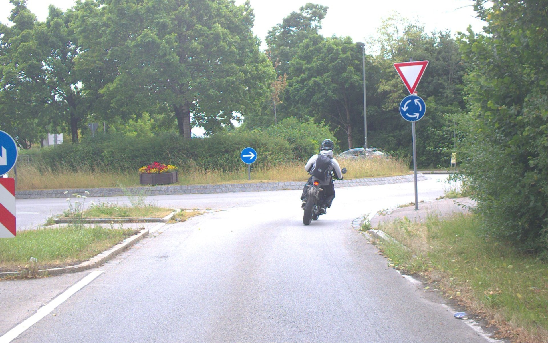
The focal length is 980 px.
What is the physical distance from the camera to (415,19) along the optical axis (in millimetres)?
66435

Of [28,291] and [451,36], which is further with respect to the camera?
[451,36]

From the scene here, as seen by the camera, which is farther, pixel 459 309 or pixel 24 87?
pixel 24 87

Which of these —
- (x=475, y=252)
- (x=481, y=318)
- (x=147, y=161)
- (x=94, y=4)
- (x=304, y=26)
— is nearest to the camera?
(x=481, y=318)

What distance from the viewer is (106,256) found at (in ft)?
44.5

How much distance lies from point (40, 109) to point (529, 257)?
103 ft

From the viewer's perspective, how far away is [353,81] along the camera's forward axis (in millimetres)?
64378

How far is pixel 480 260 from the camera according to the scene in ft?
42.6

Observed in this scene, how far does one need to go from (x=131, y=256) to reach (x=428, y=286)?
5.12 metres

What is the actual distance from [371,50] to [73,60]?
2747 centimetres

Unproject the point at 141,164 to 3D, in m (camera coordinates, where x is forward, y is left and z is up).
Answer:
(38.13, 5.08, 0.13)

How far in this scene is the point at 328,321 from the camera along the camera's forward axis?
9068mm

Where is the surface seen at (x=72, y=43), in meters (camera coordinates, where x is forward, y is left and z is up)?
(41.50, 8.48, 5.23)

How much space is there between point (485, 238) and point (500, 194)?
170 cm

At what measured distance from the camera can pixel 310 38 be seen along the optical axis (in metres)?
78.4

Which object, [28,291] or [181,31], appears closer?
[28,291]

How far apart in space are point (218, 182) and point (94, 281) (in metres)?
23.4

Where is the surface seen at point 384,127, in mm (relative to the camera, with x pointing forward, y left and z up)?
(67297, -7693, 2753)

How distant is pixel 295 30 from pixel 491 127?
65.7 m

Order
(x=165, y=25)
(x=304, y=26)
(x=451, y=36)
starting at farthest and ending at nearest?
(x=304, y=26) > (x=451, y=36) > (x=165, y=25)

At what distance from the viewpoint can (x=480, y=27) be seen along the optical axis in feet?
45.7

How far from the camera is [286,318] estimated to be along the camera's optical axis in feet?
29.9

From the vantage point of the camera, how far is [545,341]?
7656 millimetres
